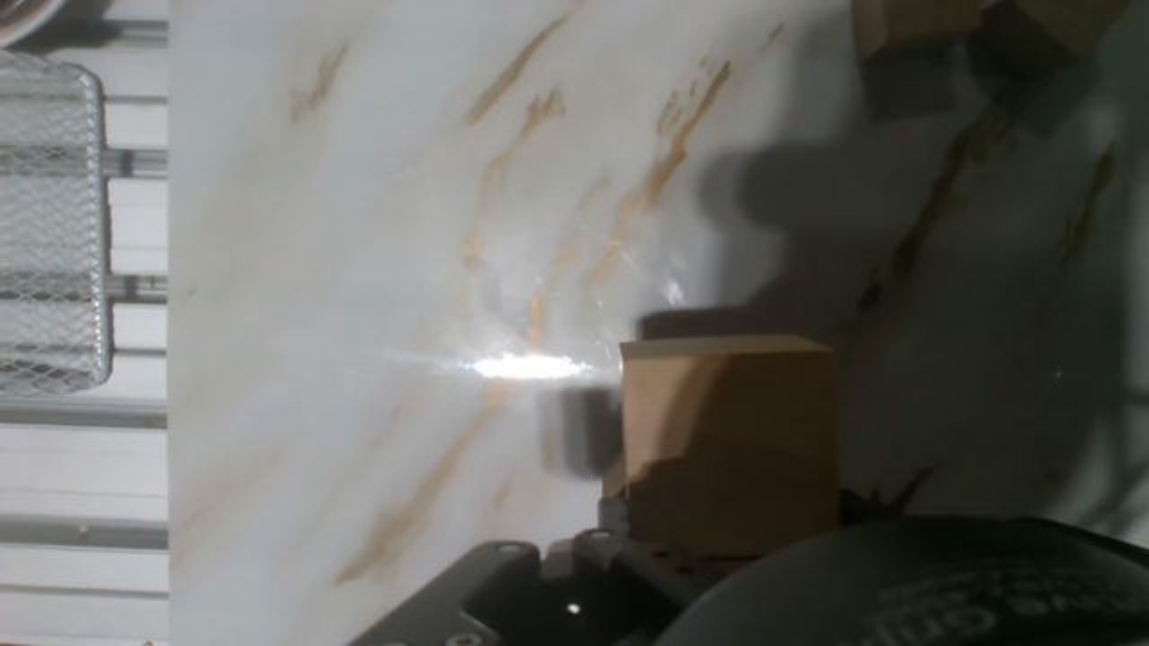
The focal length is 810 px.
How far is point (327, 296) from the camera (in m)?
0.29
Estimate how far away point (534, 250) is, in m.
0.29
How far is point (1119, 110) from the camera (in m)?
0.28
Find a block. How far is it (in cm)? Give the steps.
Position in the image: (903, 27)
Edge pixels: (855, 31), (973, 31)
Apparent size = 973 − 855 = 118 px
Physical size ≈ 3.7 cm
Depth = focal length × physical size / apparent size = 810 × 3.7 / 118 = 25.4 cm
